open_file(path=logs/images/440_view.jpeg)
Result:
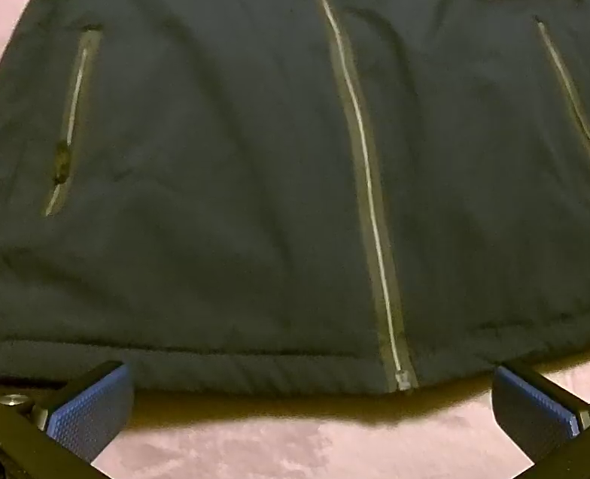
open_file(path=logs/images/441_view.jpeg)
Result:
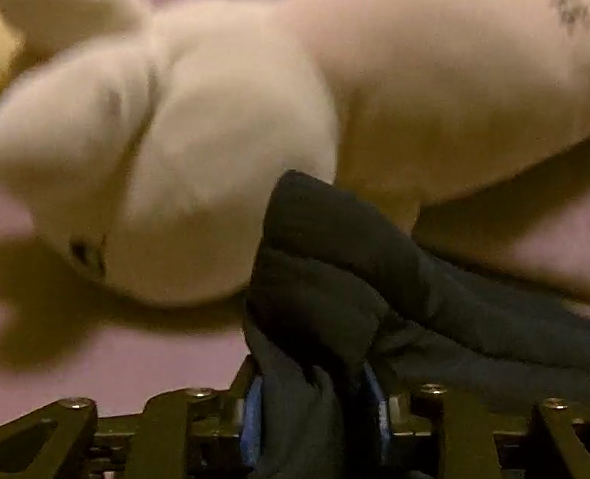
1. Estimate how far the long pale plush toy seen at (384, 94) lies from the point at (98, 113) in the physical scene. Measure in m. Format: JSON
{"estimate_m": 0.138}
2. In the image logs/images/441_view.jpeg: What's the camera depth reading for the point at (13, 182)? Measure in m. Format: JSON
{"estimate_m": 0.208}
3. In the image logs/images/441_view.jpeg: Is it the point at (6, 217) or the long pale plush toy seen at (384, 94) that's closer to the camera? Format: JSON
{"estimate": "long pale plush toy seen at (384, 94)"}
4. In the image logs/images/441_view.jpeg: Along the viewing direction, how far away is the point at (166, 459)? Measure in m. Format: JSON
{"estimate_m": 0.079}
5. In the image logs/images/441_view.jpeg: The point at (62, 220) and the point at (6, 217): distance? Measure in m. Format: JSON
{"estimate_m": 0.137}
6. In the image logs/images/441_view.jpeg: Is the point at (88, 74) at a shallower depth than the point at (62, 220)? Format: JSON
{"estimate": true}
